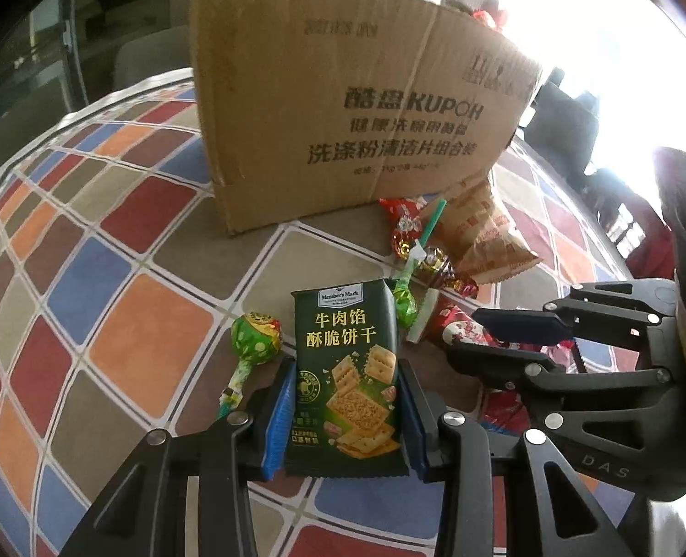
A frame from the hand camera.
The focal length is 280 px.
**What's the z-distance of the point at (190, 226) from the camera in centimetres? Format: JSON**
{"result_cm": 17.2}

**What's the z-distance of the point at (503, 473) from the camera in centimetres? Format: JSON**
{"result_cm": 5.8}

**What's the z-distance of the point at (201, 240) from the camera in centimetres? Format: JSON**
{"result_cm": 16.7}

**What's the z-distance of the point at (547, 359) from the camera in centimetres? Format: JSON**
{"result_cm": 9.2}

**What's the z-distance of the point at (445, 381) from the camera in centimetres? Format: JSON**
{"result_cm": 14.0}

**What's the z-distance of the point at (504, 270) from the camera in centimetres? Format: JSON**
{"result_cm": 15.9}

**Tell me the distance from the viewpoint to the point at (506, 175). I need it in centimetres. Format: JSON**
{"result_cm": 28.3}

